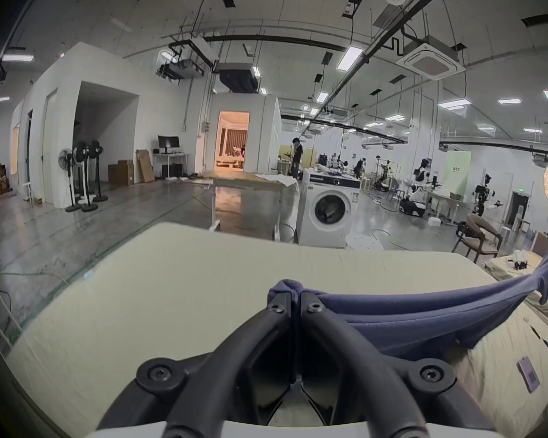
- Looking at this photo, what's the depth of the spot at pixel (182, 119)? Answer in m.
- 5.52 m
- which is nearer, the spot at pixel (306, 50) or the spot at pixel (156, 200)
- the spot at pixel (156, 200)
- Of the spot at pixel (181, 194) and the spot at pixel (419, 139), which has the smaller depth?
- the spot at pixel (181, 194)
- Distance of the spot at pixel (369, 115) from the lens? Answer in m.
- 7.13 m
